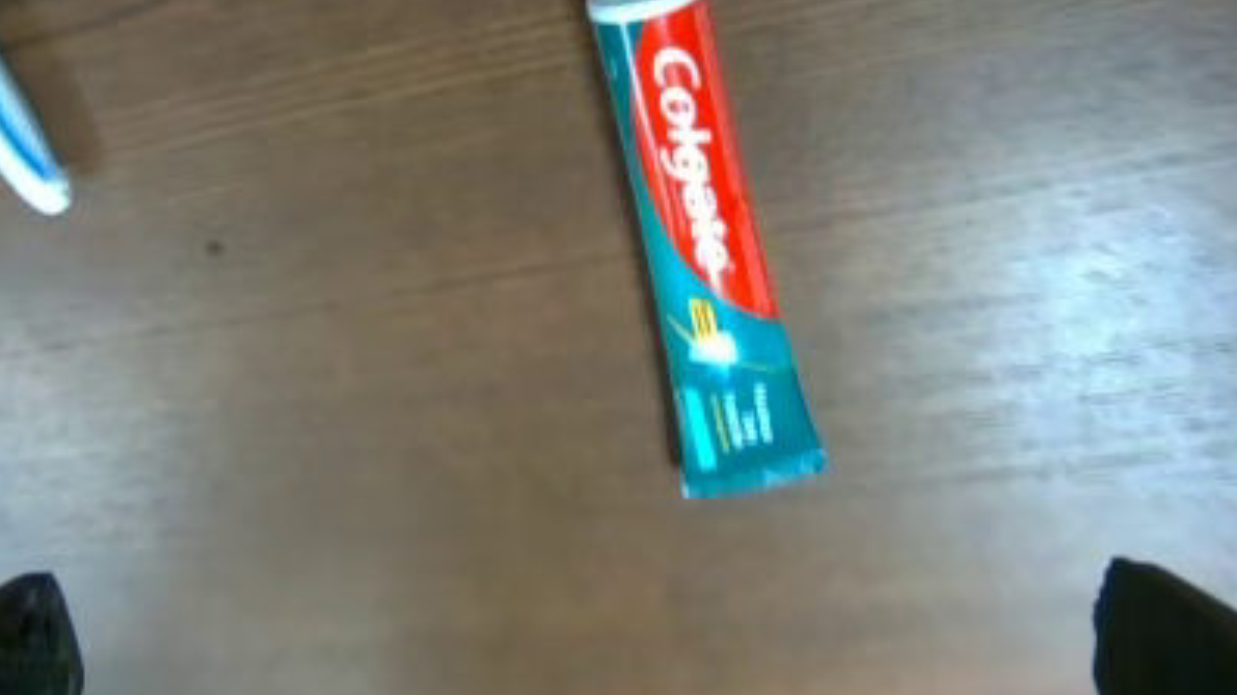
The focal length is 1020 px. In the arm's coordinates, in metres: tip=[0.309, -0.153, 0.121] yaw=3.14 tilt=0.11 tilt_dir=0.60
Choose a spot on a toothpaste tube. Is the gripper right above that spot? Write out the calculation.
Toothpaste tube: at (749, 447)
Spot straight below the gripper: (616, 160)
Gap right in the image: about 0.032 m
Gap up in the image: about -0.073 m
Image right, in the arm's axes = (cos(yaw), sin(yaw)) = (cos(3.14), sin(3.14)) = (-1.000, 0.002)
Image up, in the arm's axes = (-sin(yaw), cos(yaw)) = (-0.002, -1.000)
Move = gap right * image right + gap up * image up = 0.032 * (-1.000, 0.002) + (-0.073) * (-0.002, -1.000) = (-0.032, 0.073) m
Target = tip + move = (0.309, -0.153) + (-0.032, 0.073) = (0.277, -0.080) m
Distance to move = sqrt((-0.032)^2 + 0.073^2) = 0.080 m
Lined up (within 0.02 m)? 0.080 >= 0.02, so no
